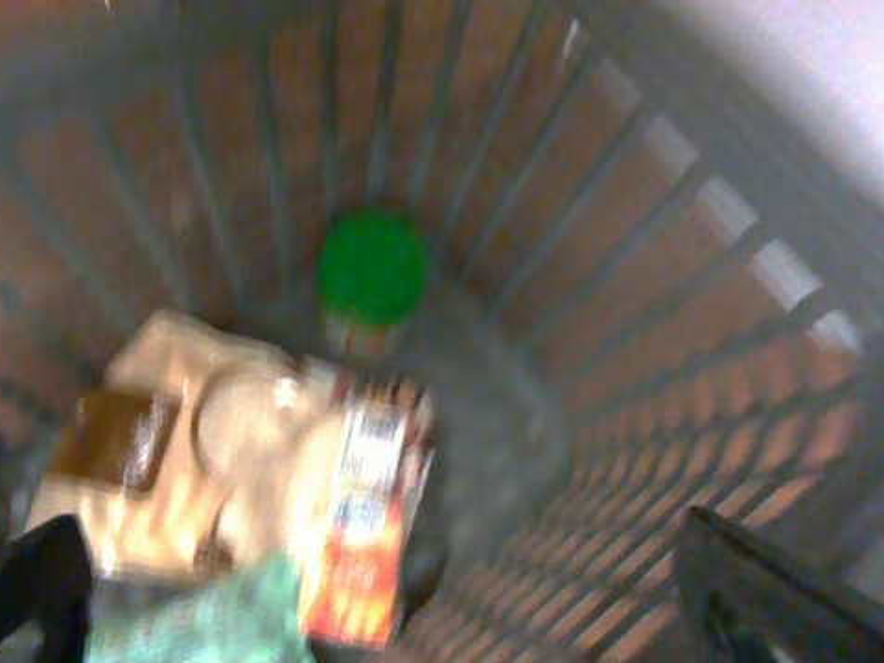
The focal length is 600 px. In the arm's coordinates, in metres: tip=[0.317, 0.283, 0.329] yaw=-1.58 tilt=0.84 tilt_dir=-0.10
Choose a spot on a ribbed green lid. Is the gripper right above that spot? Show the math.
Ribbed green lid: pixel (374, 264)
Going straight down, the gripper lands at: (331, 563)
Offset right in the image ≈ 0.017 m
Offset up in the image ≈ 0.172 m
Image right, in the arm's axes = (cos(yaw), sin(yaw)) = (cos(-1.58), sin(-1.58)) = (-0.009, -1.000)
Image up, in the arm's axes = (-sin(yaw), cos(yaw)) = (1.000, -0.009)
Move = offset right * image right + offset up * image up = 0.017 * (-0.009, -1.000) + 0.172 * (1.000, -0.009) = (0.172, -0.019) m
Target = tip + move = (0.317, 0.283) + (0.172, -0.019) = (0.489, 0.264) m
Distance to move = sqrt(0.172^2 + (-0.019)^2) = 0.173 m
Lined up (within 0.02 m)? 0.173 >= 0.02, so no
